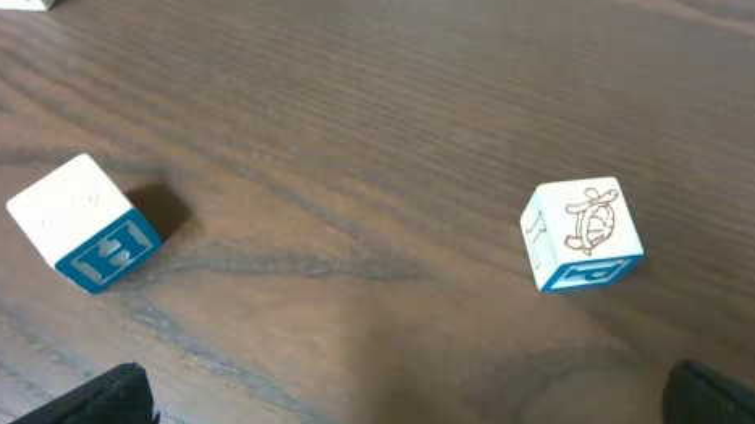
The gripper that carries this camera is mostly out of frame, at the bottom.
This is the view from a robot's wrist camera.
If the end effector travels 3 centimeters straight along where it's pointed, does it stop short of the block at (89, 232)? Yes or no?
yes

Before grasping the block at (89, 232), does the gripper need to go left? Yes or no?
yes

